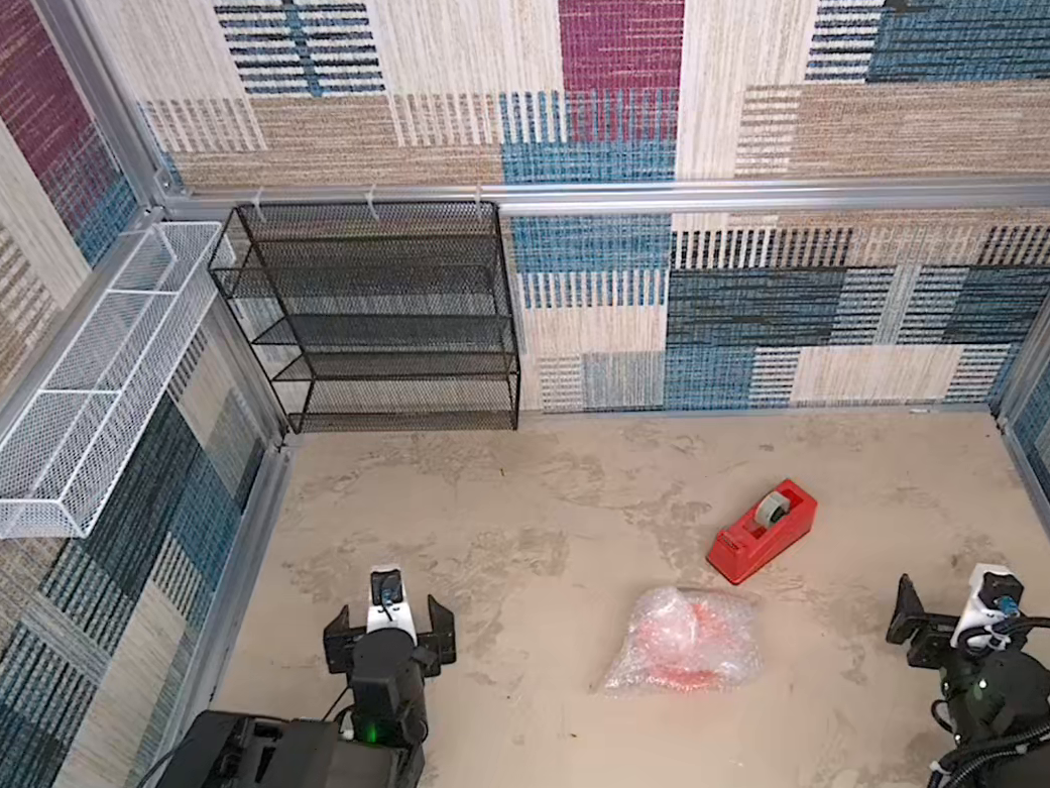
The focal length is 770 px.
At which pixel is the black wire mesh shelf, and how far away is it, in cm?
(371, 317), 111.8 cm
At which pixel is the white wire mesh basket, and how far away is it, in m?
(61, 463), 0.721 m
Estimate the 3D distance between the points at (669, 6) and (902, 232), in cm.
43.2
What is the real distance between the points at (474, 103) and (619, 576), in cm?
60.6
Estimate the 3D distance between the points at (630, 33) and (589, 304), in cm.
37.0
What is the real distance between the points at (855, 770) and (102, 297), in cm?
97.9
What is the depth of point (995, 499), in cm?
113.0
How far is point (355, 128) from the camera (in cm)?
89.7
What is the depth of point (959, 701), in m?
0.764
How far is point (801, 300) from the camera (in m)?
1.115
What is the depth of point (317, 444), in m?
1.214
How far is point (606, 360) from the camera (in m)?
1.189
